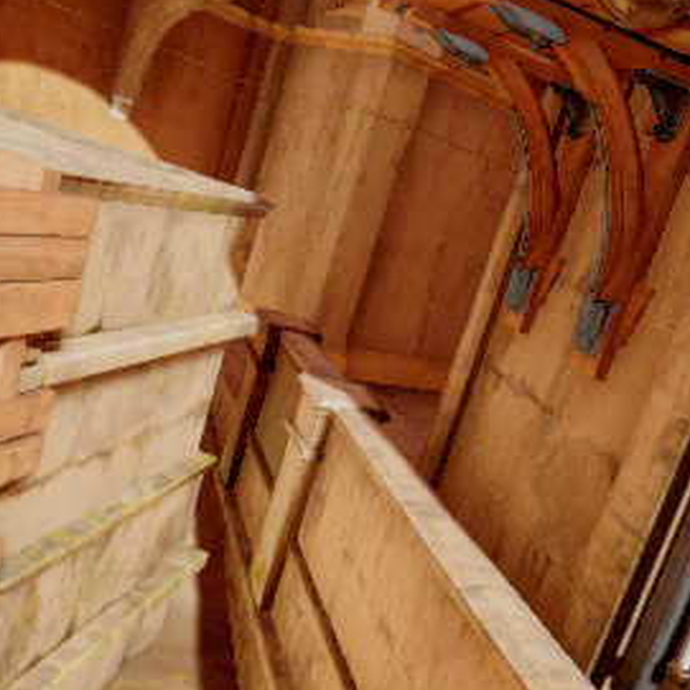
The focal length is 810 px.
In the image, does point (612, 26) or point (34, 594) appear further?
point (34, 594)

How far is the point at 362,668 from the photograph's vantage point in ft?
15.1

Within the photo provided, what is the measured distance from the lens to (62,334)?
14.7 ft

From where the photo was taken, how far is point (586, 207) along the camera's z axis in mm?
4626

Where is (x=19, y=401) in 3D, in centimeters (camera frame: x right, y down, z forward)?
(-138, 26, 373)

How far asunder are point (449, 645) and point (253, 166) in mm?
10773

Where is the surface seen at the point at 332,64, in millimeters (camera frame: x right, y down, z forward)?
(-89, -3993, 12299)

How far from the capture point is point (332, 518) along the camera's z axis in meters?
5.71

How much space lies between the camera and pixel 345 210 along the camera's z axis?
11.2 metres

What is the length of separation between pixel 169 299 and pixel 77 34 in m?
7.98

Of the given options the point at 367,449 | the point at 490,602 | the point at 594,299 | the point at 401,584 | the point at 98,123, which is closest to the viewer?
the point at 490,602

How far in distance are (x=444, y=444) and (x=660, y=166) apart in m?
2.49

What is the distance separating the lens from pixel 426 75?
11193 millimetres

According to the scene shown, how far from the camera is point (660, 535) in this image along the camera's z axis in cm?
322

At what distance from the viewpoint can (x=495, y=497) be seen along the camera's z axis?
4.78m

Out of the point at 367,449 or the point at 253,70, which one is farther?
the point at 253,70

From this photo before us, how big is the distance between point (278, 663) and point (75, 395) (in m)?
2.49

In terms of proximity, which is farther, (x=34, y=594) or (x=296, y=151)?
(x=296, y=151)

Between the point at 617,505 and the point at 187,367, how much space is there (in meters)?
3.66

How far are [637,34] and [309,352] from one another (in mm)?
4597

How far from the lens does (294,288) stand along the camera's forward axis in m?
12.4

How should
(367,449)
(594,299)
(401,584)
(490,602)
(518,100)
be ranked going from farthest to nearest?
(367,449), (518,100), (401,584), (594,299), (490,602)

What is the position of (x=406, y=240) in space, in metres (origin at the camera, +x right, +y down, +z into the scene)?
(0.97, -1.49, 12.11)
